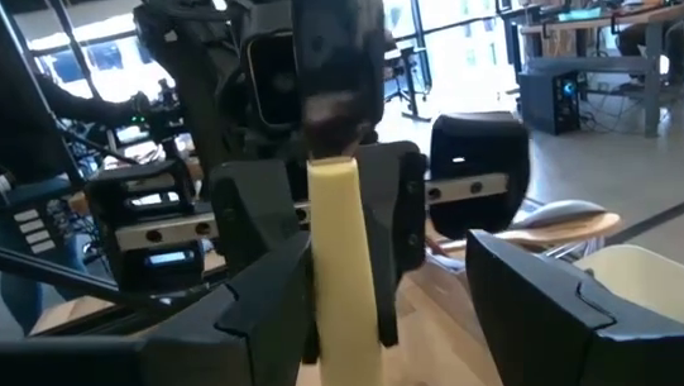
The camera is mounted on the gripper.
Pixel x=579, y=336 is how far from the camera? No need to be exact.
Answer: 6 cm
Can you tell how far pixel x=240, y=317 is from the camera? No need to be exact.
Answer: 6 cm
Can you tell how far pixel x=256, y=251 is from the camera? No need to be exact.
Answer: 15 cm
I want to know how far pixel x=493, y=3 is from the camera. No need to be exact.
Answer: 417 cm
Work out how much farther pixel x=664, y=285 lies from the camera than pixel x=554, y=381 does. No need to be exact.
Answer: 30 cm
